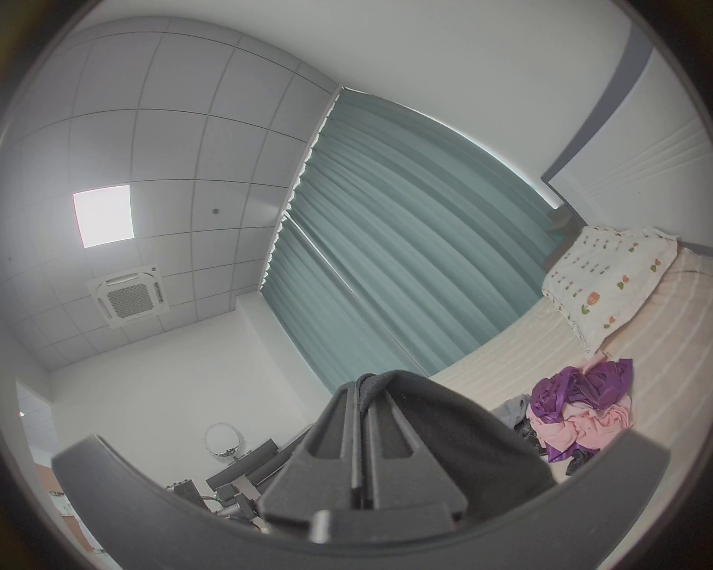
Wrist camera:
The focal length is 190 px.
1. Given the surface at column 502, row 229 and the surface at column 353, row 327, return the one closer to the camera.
the surface at column 502, row 229
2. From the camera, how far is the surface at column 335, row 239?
2.00 m
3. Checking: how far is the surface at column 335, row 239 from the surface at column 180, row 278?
2.06 m
